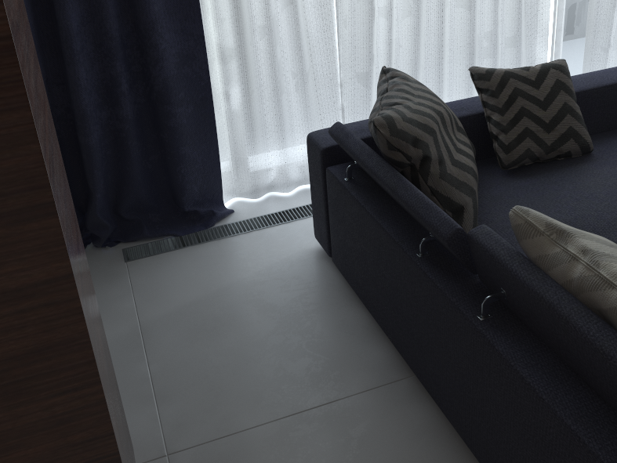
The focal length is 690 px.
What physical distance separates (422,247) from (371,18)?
141 centimetres

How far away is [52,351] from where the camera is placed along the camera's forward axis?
1.26 metres

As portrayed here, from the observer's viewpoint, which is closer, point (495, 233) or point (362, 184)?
point (495, 233)

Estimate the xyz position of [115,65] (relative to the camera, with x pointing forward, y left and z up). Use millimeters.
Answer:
(2629, 751, 644)

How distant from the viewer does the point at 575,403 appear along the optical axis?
1.44 metres

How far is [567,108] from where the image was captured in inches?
101

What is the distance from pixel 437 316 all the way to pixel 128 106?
155 cm

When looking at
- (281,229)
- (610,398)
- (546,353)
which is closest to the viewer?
(610,398)

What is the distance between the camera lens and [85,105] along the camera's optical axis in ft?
8.62

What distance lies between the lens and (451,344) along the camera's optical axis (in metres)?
1.82

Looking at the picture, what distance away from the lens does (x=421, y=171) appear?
6.87ft

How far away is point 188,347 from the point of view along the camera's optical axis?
7.77ft

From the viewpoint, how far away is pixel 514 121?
2.53m

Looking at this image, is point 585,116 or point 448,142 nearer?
point 448,142

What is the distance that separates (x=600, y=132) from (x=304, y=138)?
4.14 feet

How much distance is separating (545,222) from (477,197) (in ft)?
2.15

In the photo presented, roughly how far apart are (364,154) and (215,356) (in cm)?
82

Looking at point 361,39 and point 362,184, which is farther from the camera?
point 361,39

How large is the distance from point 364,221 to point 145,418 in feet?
2.90

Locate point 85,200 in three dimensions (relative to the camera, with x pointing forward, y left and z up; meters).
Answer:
(2.91, 0.94, 0.13)

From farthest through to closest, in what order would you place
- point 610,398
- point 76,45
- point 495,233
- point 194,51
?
point 194,51 → point 76,45 → point 495,233 → point 610,398

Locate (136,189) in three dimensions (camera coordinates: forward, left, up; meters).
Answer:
(2.93, 0.73, 0.18)

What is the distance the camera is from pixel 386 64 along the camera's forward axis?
311 cm
